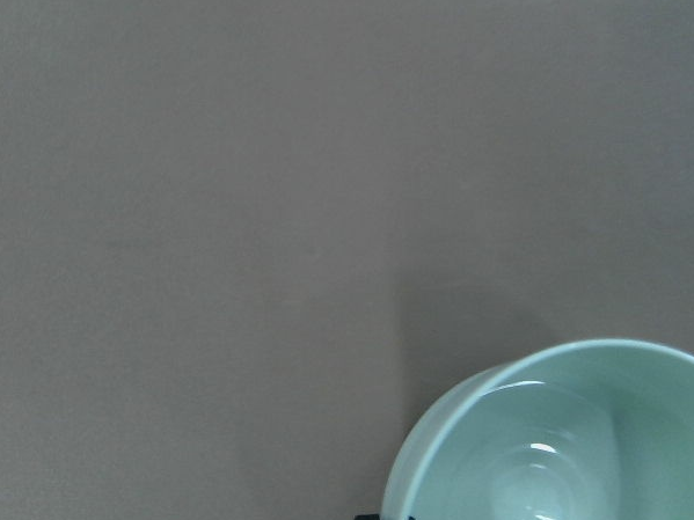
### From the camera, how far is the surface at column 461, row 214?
The depth is 0.182 metres.

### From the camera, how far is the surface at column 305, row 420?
The depth is 0.175 metres.

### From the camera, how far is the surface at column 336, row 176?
The depth is 0.180 metres.

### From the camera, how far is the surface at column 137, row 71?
The depth is 0.177 metres.

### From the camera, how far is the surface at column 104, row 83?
The depth is 0.176 metres.

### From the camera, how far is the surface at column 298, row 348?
The depth is 0.176 metres.

